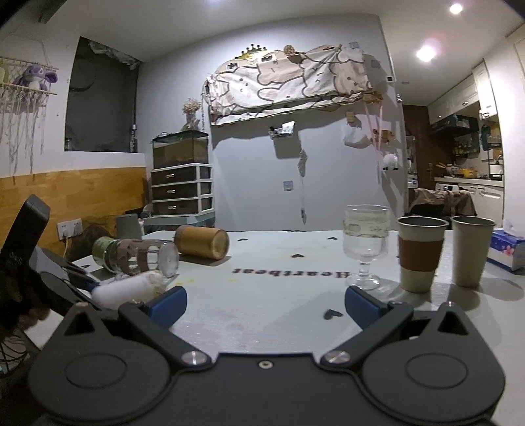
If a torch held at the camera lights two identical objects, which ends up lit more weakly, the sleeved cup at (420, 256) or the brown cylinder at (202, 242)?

The brown cylinder.

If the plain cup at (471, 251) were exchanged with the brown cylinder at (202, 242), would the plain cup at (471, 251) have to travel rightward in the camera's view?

No.

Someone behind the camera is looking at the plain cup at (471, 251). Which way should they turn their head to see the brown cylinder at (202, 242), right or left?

Left.

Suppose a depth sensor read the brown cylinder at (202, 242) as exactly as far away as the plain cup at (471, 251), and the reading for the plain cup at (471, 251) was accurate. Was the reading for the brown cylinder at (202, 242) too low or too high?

Too low.

